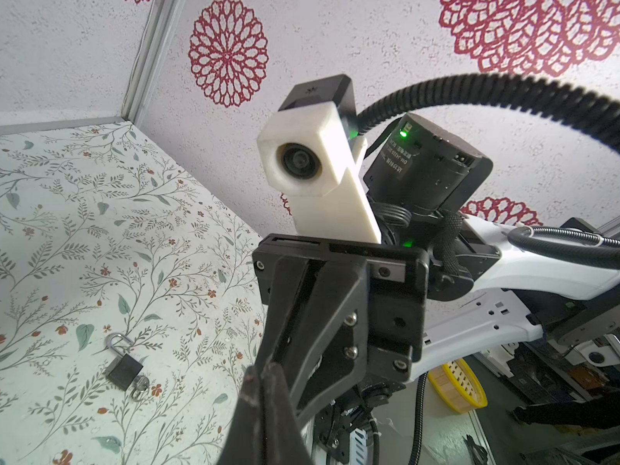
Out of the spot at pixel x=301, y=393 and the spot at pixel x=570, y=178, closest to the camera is the spot at pixel x=301, y=393.
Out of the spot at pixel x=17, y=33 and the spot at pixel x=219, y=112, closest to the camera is the spot at pixel x=17, y=33.
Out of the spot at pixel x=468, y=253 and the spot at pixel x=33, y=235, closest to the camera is the spot at pixel x=468, y=253.
